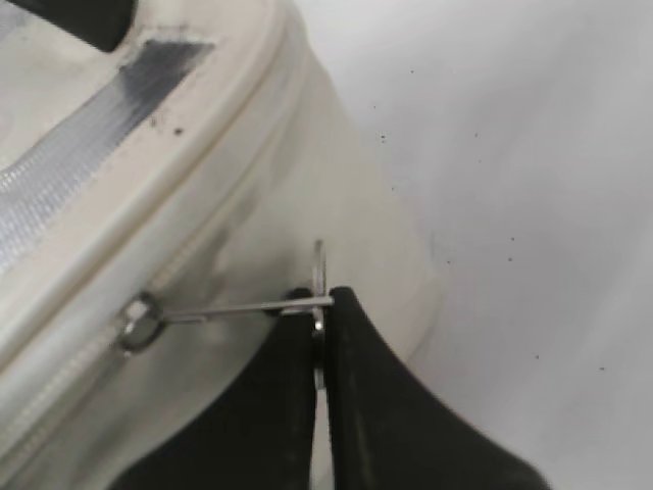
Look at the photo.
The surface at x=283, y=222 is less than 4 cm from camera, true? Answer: no
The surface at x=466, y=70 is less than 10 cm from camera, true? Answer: no
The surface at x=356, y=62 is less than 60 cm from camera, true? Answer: yes
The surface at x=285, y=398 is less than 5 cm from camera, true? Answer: no
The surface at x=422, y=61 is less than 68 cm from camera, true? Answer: yes
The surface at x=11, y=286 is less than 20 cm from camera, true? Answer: yes
